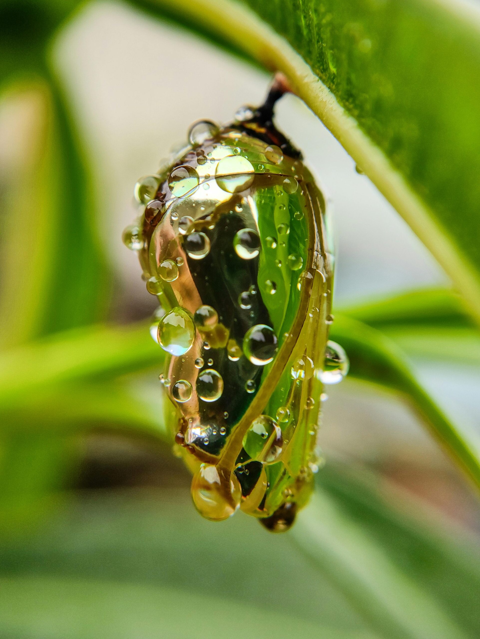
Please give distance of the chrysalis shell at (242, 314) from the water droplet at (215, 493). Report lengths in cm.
0.9 cm

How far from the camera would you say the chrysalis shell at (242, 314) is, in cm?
3.8 cm

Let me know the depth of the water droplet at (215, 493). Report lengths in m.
0.040 m

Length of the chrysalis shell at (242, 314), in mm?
19 mm

